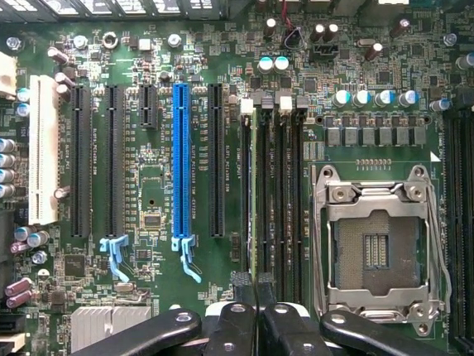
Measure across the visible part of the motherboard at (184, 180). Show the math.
Real size: about 27.1 cm
Opposite edges: (2, 182), (446, 178)
Size in the image = sqrt((446 - 2)^2 + (182 - 178)^2) = 444 px
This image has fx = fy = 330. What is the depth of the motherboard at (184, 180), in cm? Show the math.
Distance from the camera = focal length * real size / size in the image = 330 * 27.1 / 444 = 20.1 cm
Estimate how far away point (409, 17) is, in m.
0.203
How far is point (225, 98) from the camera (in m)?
0.201
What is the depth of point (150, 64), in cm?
20.2
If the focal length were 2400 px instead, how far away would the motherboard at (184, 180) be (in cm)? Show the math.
Distance from the camera = focal length * real size / size in the image = 2400 * 27.1 / 444 = 146.5 cm
